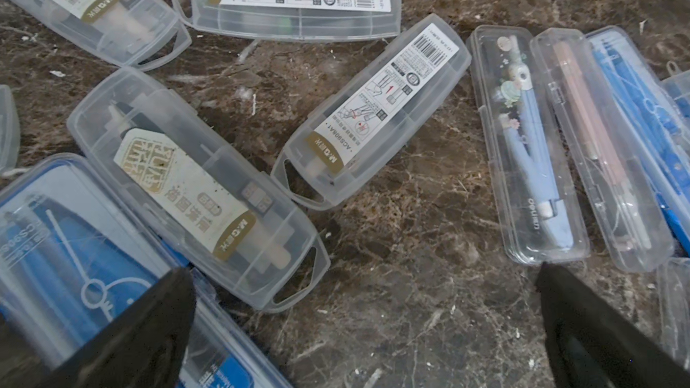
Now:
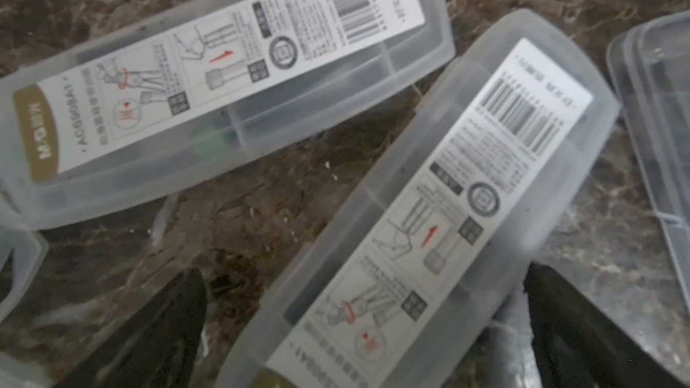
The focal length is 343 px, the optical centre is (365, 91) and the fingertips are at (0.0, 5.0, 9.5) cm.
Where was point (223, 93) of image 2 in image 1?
[300, 3]
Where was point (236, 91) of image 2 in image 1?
[305, 4]
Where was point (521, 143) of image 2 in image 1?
[429, 60]
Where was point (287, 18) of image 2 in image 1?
out of view
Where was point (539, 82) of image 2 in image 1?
[438, 40]
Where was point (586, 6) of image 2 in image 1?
[461, 23]
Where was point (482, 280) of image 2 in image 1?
[411, 112]
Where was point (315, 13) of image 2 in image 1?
out of view
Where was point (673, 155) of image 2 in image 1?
[484, 76]
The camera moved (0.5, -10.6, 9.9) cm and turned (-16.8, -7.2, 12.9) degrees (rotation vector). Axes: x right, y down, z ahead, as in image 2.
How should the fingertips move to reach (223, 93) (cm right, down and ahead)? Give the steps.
Match in image 1: (300, 3)
Lens distortion: small
With the camera's turn undone = (300, 3) rotated by (16.8, 7.2, -12.9) degrees = (307, -98)
Parallax in y = -98 - 93 = -191 px
Pixels from centre = -98 - 91 = -189 px
Depth = (focal length * move down - pixels from centre * move ahead) / parallax = (343 * (-10.6) - (-189) * 9.9) / (-191) = (-3635.8 - (-1871.1)) / (-191) = -1764.7 / (-191) = 9.2 cm
Right of the camera = (x - centre x) * depth / focal length = (223 - 365) * 9.2 / 343 = -3.8 cm
Down from the camera = (y - centre y) * depth / focal length = (93 - 91) * 9.2 / 343 = 0.1 cm
From the fingertips = (right, down, depth) - fingertips = (-3.8, 0.1, 9.2) - (0.0, 5.0, 9.5) = (-3.8, -4.9, -0.3) cm
Would closing now pinch that exact spot? no
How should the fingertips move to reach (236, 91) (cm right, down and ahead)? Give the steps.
Match in image 1: (305, 4)
Lens distortion: small
With the camera's turn undone = (305, 4) rotated by (16.8, 7.2, -12.9) degrees = (312, -98)
Parallax in y = -98 - 91 = -189 px
Pixels from centre = -98 - 91 = -189 px
Depth = (focal length * move down - pixels from centre * move ahead) / parallax = (343 * (-10.6) - (-189) * 9.9) / (-189) = (-3635.8 - (-1871.1)) / (-189) = -1764.7 / (-189) = 9.3 cm
Right of the camera = (x - centre x) * depth / focal length = (236 - 365) * 9.3 / 343 = -3.5 cm
Down from the camera = (y - centre y) * depth / focal length = (91 - 91) * 9.3 / 343 = 0.0 cm
From the fingertips = (right, down, depth) - fingertips = (-3.5, 0.0, 9.3) - (0.0, 5.0, 9.5) = (-3.5, -5.0, -0.2) cm
Would closing now pinch that exact spot? no
